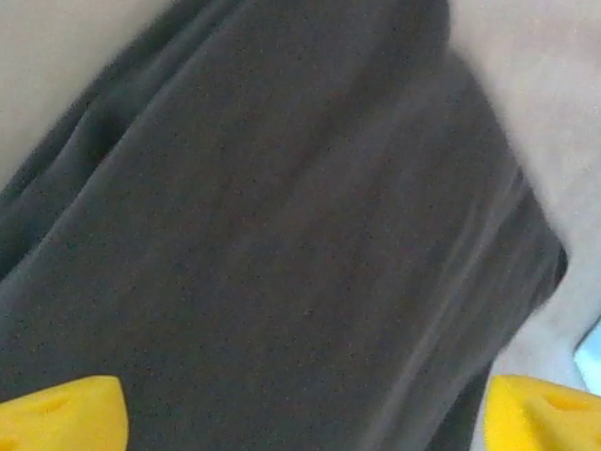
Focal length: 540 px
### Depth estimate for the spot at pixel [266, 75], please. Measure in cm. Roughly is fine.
16cm.

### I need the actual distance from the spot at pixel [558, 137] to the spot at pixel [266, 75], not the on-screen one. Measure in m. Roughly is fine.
About 0.19m, straight-line.

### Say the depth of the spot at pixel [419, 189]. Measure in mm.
Around 221mm.

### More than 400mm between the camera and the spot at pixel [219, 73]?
no

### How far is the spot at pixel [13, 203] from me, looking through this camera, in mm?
The camera is 138mm from the spot at pixel [13, 203].

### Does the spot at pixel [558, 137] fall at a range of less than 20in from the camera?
yes

